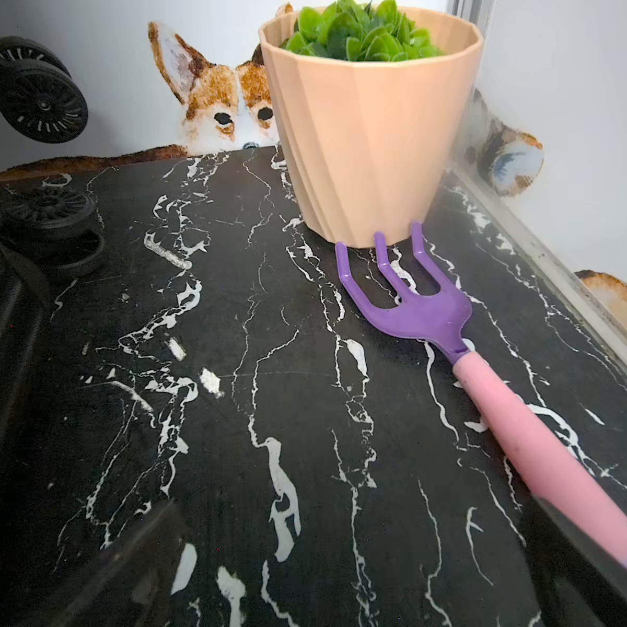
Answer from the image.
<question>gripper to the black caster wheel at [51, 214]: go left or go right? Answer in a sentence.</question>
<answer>To line up with the black caster wheel at [51, 214], the gripper must shift left.</answer>
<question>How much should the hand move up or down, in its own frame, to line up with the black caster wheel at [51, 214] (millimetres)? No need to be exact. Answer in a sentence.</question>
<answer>Relative to where the jaws point in the wrist view, the black caster wheel at [51, 214] is 40 millimetres up.</answer>
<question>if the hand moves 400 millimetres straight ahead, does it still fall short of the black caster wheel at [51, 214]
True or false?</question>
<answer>False</answer>
